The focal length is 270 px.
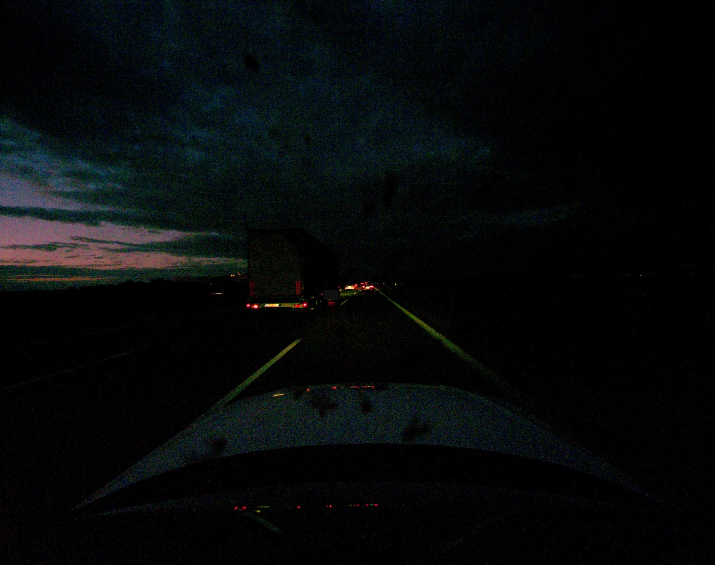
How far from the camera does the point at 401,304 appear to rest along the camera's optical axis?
17922 mm

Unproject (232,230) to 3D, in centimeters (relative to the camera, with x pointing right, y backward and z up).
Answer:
(-510, -1052, 196)

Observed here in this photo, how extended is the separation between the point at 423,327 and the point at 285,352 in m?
4.69

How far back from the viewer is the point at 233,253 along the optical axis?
1051 cm

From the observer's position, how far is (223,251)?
409 inches

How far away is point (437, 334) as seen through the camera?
761 centimetres

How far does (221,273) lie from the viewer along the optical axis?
10.4 m

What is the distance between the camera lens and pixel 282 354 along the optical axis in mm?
5771

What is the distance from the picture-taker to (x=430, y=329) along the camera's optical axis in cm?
838

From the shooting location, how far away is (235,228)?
10425 mm

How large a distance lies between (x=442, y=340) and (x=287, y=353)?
382 cm

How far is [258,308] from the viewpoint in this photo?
10611 millimetres

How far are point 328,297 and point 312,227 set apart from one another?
11261 millimetres

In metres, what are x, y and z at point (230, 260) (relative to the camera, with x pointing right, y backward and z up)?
(-5.15, -10.42, 0.80)

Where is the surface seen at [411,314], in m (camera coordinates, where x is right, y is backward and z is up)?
(2.30, -12.62, -1.54)
